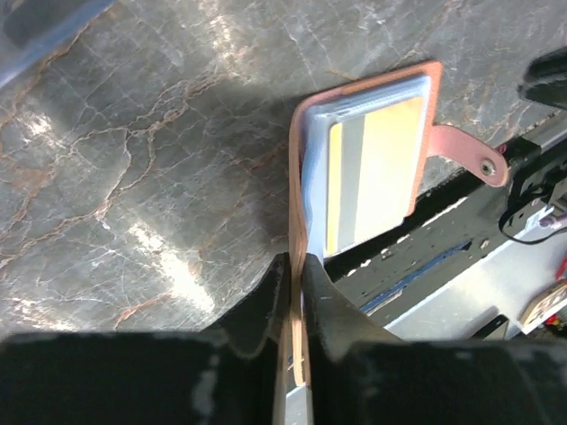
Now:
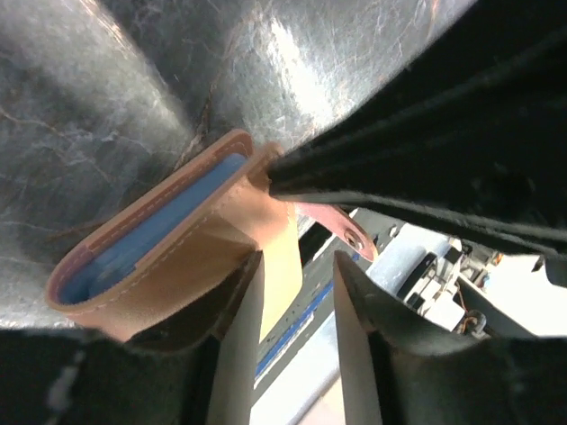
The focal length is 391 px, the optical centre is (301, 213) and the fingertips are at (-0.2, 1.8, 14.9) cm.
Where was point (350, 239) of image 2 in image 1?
[485, 165]
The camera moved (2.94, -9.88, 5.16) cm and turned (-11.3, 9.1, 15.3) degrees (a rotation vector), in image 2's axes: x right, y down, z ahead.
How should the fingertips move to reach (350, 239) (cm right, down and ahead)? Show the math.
In image 1: (485, 165)
Lens distortion: small
Without the rotation = (485, 165) rotated by (11.3, -9.1, -15.3) degrees = (393, 50)
Shift in y = 50 - 239 = -189 px
Pixels from centre = 50 - 213 = -163 px
Depth = (focal length × move down - pixels from centre × move ahead) / shift = (391 × (-9.88) - (-163) × 5.16) / (-189) = (-3863.08 - (-841.08)) / (-189) = -3022 / (-189) = 16.0 cm
Right of the camera = (x - centre x) × depth / focal length = (350 - 301) × 16.0 / 391 = 2.0 cm
Down from the camera = (y - centre y) × depth / focal length = (239 - 213) × 16.0 / 391 = 1.1 cm
From the fingertips = (right, down, depth) - fingertips = (2.0, 1.1, 16.0) - (-0.2, 1.8, 14.9) = (2.2, -0.7, 1.1) cm
Between the fingers? maybe
